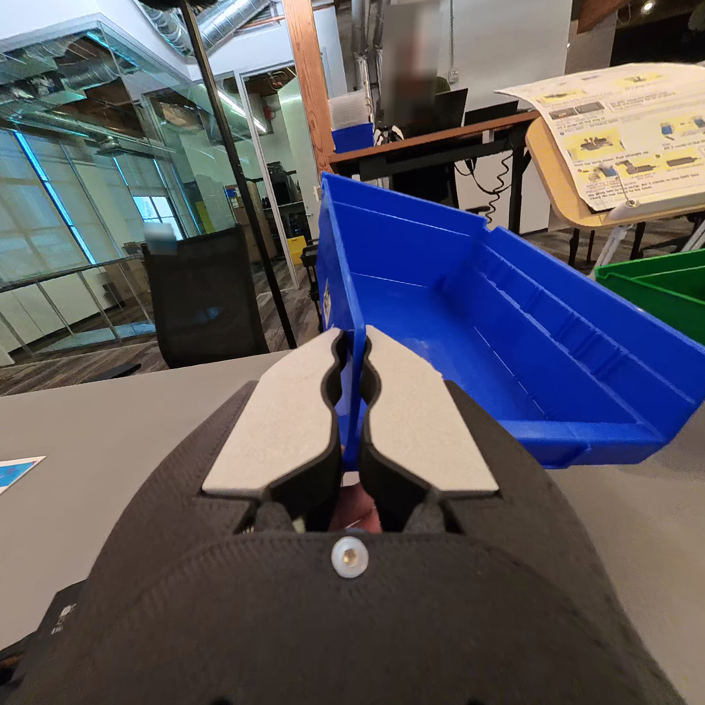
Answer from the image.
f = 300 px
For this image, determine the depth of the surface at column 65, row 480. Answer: 19.0 inches
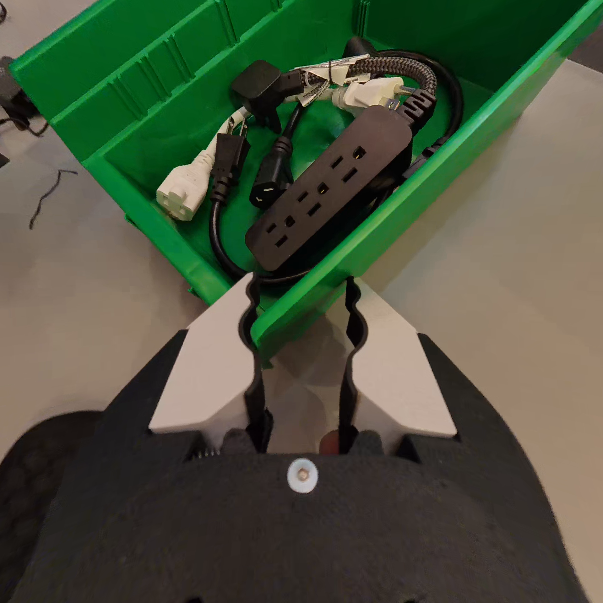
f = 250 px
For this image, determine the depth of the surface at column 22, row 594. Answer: 1.5 inches
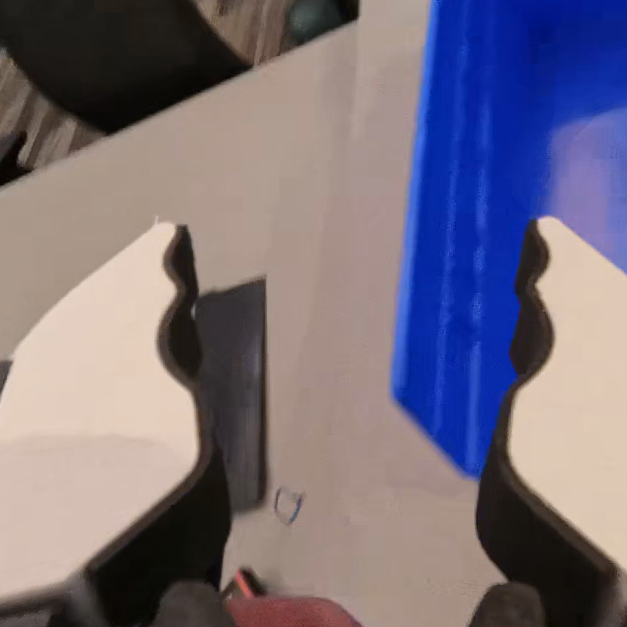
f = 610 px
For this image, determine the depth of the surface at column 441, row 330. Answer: 9.1 inches
